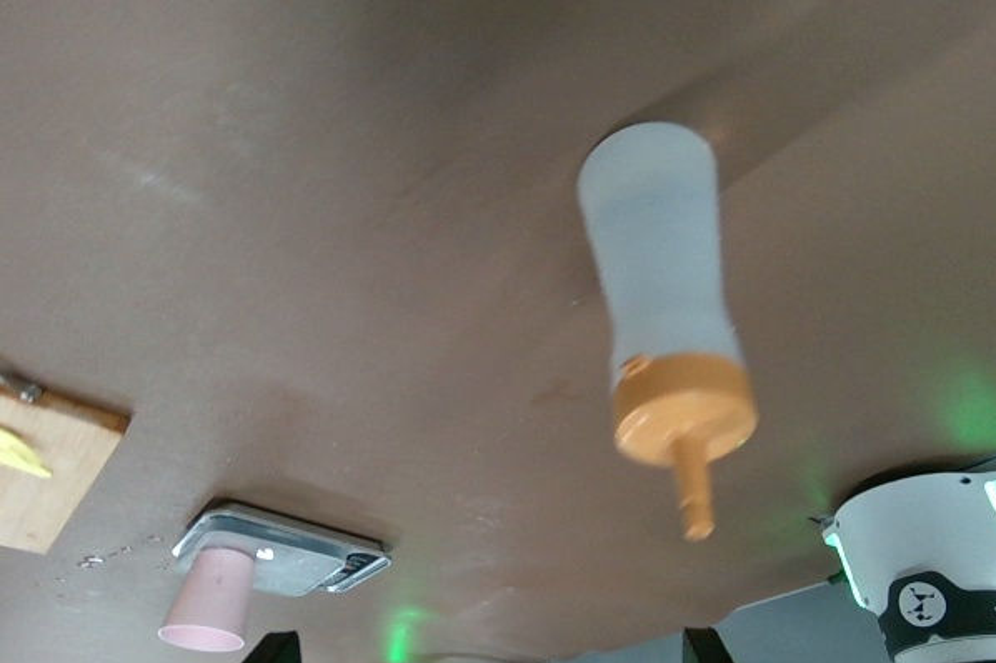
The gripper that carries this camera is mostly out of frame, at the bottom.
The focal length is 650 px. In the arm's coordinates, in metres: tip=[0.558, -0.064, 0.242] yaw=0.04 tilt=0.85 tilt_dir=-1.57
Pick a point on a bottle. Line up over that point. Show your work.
Bottle: pixel (662, 300)
Spot straight below the gripper: (523, 104)
Gap right in the image ~ 0.059 m
Gap up in the image ~ -0.020 m
Image right, in the arm's axes = (cos(yaw), sin(yaw)) = (cos(0.04), sin(0.04)) = (0.999, 0.040)
Image up, in the arm's axes = (-sin(yaw), cos(yaw)) = (-0.040, 0.999)
Move = gap right * image right + gap up * image up = 0.059 * (0.999, 0.040) + (-0.020) * (-0.040, 0.999) = (0.060, -0.018) m
Goal = tip + move = (0.558, -0.064) + (0.060, -0.018) = (0.618, -0.082) m
Distance to move = sqrt(0.060**2 + (-0.018)**2) = 0.063 m
Lined up already (within 0.02 m)? 0.063 >= 0.02, so no
